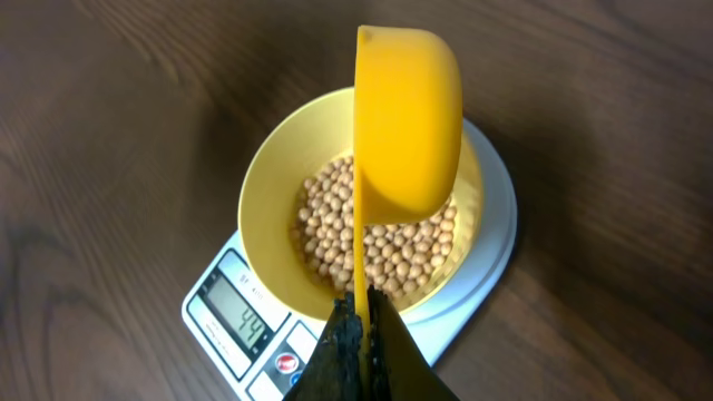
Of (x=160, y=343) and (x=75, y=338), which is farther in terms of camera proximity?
(x=75, y=338)

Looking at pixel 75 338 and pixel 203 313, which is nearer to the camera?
pixel 203 313

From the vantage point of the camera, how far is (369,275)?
0.625ft

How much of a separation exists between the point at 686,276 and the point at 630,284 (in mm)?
27

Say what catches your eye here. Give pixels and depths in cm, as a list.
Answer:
- beans (333, 223): 20.4 cm
- scoop (407, 123): 10.3 cm
- bowl (262, 191): 19.6 cm

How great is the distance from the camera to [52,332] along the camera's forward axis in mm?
297

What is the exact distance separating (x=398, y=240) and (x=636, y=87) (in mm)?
195

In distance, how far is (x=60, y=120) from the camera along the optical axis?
40.6 cm

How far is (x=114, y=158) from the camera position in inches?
14.03

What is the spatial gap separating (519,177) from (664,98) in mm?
103

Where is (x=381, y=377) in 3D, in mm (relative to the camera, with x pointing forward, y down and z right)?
(62, 31, 5)

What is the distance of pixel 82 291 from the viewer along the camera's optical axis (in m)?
0.30

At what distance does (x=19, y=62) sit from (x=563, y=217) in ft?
2.17

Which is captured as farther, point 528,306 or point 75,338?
point 75,338

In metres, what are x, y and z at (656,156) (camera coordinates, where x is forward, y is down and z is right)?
(0.217, -0.026, 0.184)

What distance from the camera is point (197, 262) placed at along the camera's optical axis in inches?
11.11

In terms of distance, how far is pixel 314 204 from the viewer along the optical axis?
213 millimetres

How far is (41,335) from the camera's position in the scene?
0.982 ft
